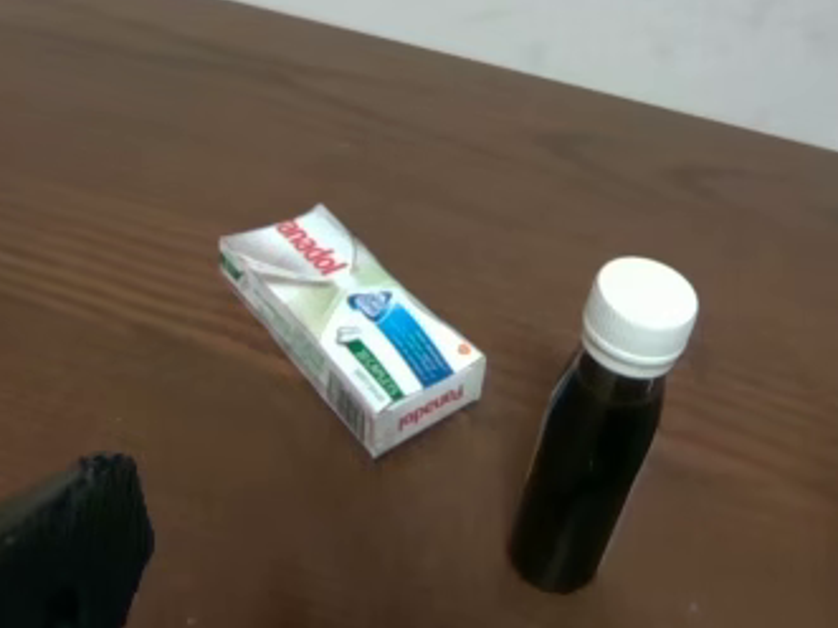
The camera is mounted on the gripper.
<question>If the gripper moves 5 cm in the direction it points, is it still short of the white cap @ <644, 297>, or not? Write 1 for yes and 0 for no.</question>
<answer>1</answer>
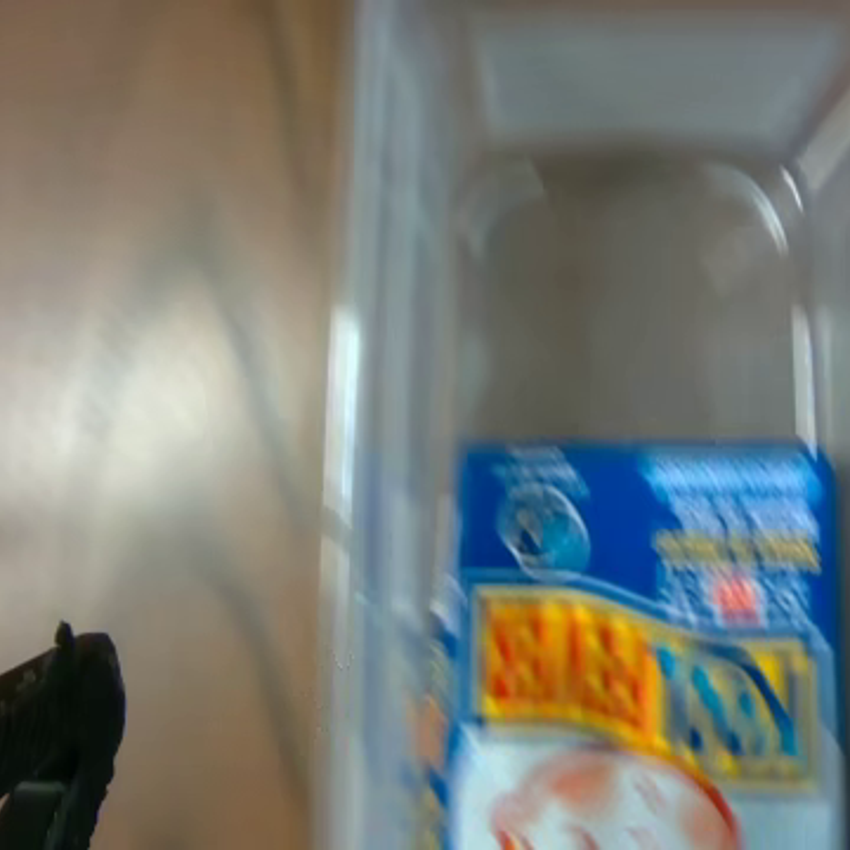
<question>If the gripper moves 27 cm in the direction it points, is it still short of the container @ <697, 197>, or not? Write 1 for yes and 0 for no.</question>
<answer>0</answer>
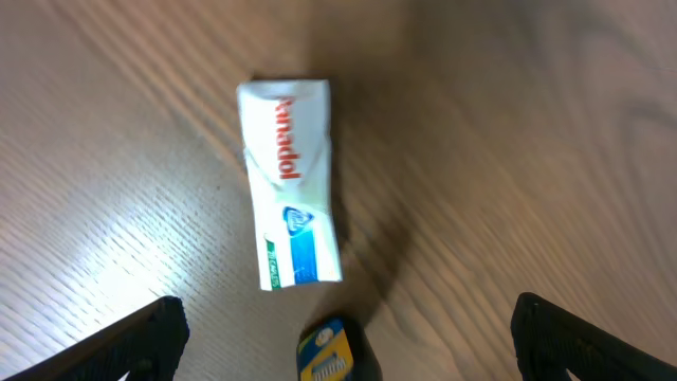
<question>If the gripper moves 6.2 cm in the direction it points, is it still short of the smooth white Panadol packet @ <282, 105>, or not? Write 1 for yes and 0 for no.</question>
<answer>1</answer>
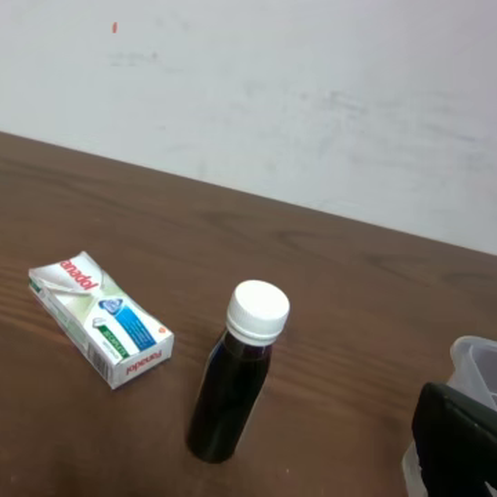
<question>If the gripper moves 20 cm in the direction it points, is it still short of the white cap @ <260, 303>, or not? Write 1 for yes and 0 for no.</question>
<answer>0</answer>
